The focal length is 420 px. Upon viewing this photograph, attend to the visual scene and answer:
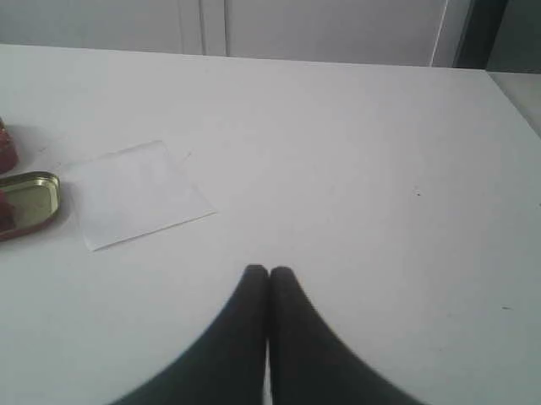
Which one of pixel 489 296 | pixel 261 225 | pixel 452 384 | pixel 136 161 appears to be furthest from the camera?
pixel 136 161

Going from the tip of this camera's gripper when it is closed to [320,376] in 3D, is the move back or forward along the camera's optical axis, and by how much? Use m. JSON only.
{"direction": "back", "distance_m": 0.057}

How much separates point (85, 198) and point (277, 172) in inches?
7.52

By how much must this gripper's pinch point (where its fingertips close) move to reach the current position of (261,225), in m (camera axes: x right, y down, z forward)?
(-0.007, 0.008, 0.253)

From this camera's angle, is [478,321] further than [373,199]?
No

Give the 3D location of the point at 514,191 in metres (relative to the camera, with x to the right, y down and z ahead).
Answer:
(0.238, 0.011, 0.409)

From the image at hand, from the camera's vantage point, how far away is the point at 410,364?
0.27 meters

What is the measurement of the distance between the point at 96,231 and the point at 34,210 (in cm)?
7.1

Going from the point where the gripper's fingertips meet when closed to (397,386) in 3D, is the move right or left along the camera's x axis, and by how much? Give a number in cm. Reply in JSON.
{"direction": "right", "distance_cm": 7.9}

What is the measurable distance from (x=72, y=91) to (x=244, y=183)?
33.1cm

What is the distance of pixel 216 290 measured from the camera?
317 millimetres

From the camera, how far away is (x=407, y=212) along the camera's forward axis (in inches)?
15.21

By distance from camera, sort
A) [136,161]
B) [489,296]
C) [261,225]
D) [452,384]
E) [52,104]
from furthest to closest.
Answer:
[52,104]
[136,161]
[261,225]
[489,296]
[452,384]

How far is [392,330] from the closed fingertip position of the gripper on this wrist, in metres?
0.20

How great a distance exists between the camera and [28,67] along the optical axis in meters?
0.67

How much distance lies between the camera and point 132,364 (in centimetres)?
27.1

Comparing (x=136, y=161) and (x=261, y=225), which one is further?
(x=136, y=161)

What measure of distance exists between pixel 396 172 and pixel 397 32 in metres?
0.44

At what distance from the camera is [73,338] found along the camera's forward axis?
0.29m

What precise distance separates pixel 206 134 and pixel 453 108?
0.32 m

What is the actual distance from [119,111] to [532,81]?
0.59 metres

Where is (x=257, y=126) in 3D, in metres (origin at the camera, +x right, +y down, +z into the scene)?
(-0.015, -0.068, 0.514)

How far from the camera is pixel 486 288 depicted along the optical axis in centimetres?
31.7

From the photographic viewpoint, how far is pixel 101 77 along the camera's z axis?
0.63m

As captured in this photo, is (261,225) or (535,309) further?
(261,225)

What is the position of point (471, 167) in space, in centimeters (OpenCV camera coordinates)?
(21.3, -1.4, 44.3)

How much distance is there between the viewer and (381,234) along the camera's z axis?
364 mm
